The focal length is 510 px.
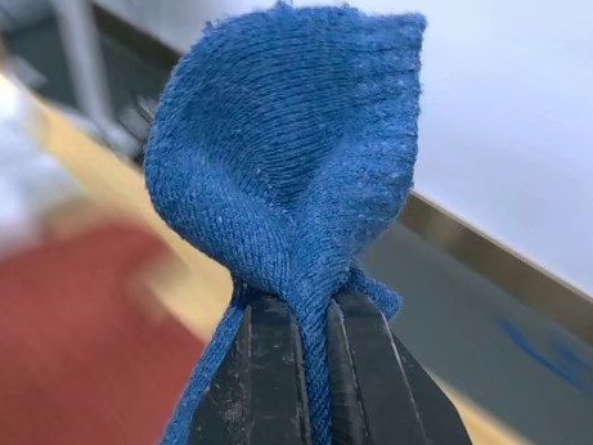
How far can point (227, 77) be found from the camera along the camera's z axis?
0.101 meters

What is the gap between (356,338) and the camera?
2.90 inches

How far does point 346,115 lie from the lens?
4.24 inches

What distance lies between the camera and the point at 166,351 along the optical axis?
0.741 feet

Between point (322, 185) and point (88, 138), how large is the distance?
274mm

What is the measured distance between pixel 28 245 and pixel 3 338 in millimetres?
57

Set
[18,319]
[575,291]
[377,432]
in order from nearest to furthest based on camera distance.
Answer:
[377,432], [18,319], [575,291]

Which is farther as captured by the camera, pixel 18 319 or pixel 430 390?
pixel 18 319

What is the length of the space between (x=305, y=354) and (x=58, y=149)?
293 mm

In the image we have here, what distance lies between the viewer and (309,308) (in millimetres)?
86

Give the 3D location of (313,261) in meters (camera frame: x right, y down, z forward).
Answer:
(0.003, 0.007, 0.092)

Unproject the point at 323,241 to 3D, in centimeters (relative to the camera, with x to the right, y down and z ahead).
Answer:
(0.5, 0.4, 9.5)

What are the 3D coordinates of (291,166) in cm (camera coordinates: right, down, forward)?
(-0.1, -1.1, 10.6)

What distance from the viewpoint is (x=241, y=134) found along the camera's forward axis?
0.103 metres

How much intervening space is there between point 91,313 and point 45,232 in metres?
0.062

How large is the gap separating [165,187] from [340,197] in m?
0.034

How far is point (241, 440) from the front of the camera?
2.34 inches

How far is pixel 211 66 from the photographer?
0.099 m

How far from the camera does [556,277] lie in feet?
3.237

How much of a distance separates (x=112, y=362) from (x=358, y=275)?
157 mm

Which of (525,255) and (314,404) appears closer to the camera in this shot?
(314,404)

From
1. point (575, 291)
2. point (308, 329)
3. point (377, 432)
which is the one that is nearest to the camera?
point (377, 432)
